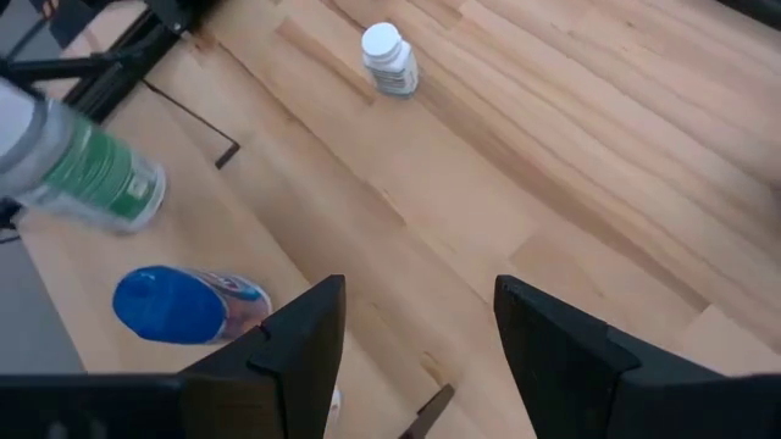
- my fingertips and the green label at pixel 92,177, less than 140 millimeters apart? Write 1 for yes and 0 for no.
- 0
